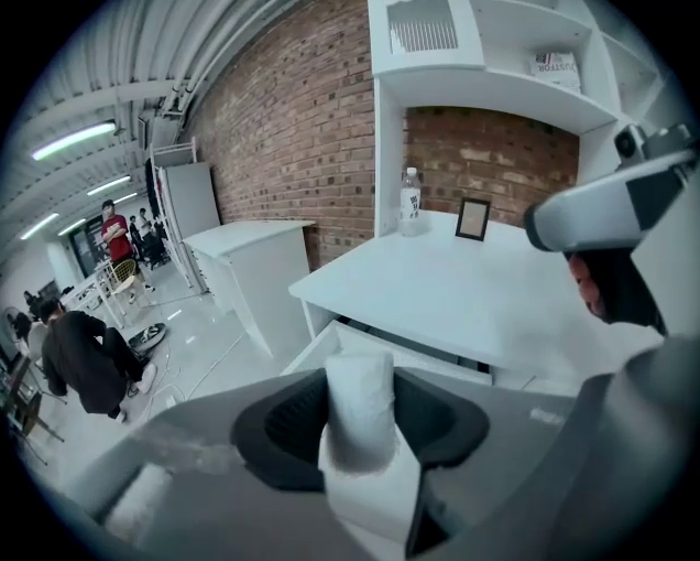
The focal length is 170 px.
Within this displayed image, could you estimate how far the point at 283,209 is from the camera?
3.544 ft

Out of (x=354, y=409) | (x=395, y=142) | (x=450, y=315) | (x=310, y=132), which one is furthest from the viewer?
(x=310, y=132)

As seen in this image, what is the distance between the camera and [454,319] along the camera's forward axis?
19.6 cm

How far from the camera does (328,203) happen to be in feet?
2.894

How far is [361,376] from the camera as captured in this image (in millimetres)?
94

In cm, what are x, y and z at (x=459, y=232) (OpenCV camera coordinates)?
(40.7, -18.3, 53.8)

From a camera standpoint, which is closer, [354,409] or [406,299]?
[354,409]

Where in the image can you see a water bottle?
[411, 202]

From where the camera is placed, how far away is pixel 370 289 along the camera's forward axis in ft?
0.871

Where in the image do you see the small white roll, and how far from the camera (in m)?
[360, 400], 0.090 m

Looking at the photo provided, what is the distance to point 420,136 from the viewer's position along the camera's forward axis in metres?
0.513

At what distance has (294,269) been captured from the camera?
938 millimetres

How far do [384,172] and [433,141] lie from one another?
1.059 feet

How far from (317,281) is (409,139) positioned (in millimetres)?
699

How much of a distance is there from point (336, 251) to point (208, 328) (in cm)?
126.8

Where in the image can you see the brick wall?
[318, 120]

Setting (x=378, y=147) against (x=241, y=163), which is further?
(x=241, y=163)

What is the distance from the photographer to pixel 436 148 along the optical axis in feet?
1.675

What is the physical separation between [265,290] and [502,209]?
112.8 cm

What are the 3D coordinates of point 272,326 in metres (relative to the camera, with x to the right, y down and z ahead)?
(-0.450, 0.267, 0.893)
